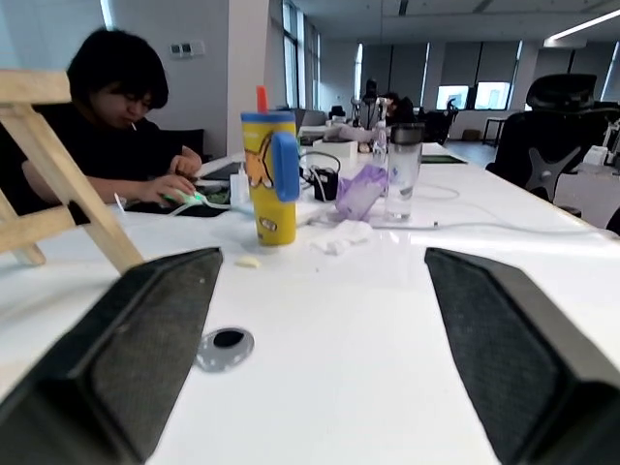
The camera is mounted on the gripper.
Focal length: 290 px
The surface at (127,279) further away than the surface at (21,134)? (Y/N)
N
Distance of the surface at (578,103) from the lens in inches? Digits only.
47.0
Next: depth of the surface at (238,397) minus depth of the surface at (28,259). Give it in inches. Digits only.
-7.9
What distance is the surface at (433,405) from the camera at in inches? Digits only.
9.0
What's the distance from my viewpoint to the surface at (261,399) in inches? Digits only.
9.2
